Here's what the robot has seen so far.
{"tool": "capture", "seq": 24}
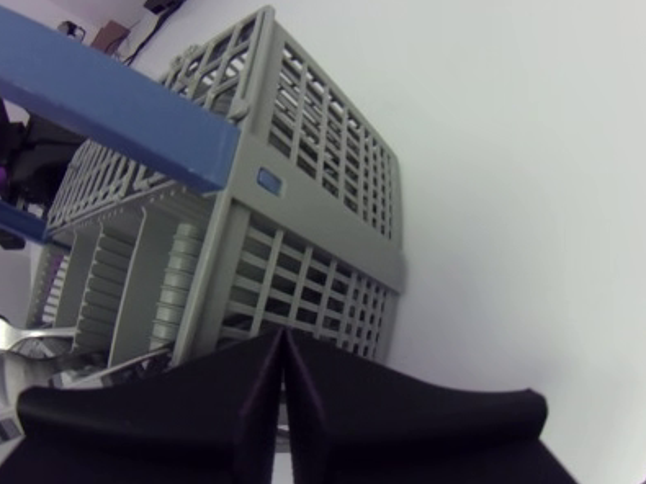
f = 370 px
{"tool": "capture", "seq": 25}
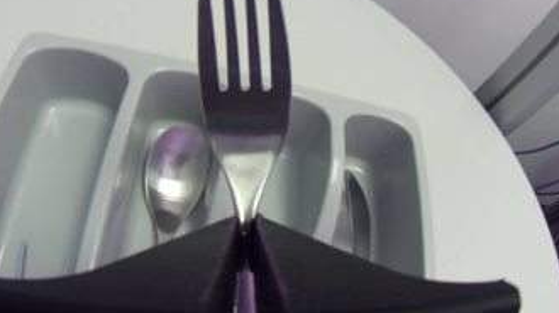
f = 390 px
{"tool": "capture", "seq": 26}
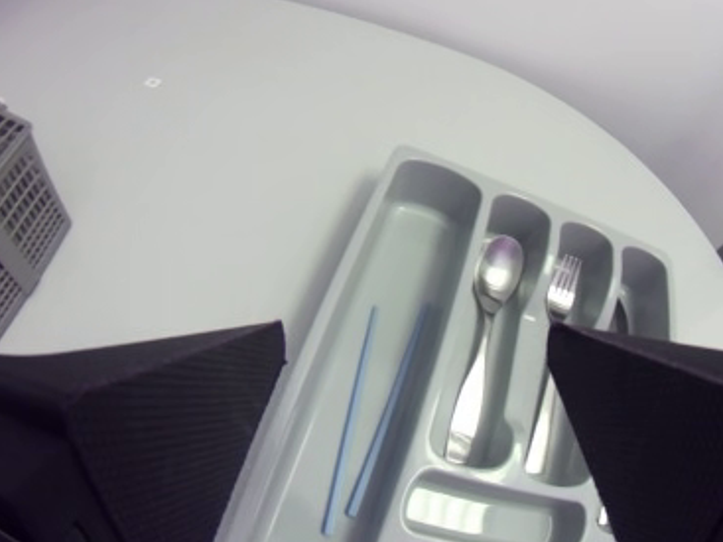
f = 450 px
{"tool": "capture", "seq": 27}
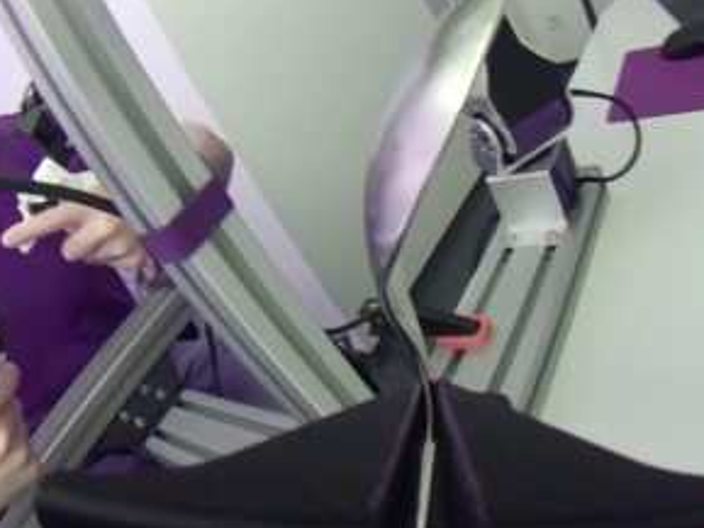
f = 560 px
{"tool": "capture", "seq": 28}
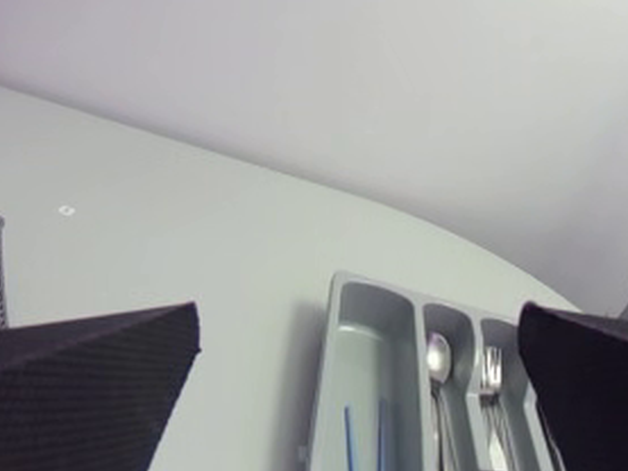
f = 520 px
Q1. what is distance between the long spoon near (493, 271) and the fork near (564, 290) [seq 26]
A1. Taking depth into account, the long spoon near (493, 271) and the fork near (564, 290) are 74 mm apart.

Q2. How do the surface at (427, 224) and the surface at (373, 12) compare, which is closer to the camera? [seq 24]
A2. When the surface at (427, 224) and the surface at (373, 12) are compared by distance to the camera, the closer is the surface at (427, 224).

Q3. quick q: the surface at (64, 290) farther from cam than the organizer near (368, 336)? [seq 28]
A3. no

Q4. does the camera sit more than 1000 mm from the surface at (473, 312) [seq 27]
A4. no

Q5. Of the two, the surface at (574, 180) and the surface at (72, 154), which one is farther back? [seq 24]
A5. Of the two, the surface at (574, 180) and the surface at (72, 154), the farther is the surface at (72, 154).

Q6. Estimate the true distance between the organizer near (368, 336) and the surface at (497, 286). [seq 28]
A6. The distance from the organizer near (368, 336) to the surface at (497, 286) is 260 mm.

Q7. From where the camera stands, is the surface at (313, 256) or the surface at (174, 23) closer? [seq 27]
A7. Comparing the surface at (313, 256) with the surface at (174, 23), the nearer to the camera is the surface at (174, 23).

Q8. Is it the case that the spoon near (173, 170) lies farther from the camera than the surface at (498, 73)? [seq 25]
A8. no

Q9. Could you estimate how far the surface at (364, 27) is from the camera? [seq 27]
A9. The surface at (364, 27) lies at roughly 1684 mm from the camera.

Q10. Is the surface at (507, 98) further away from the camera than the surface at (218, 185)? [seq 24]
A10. yes

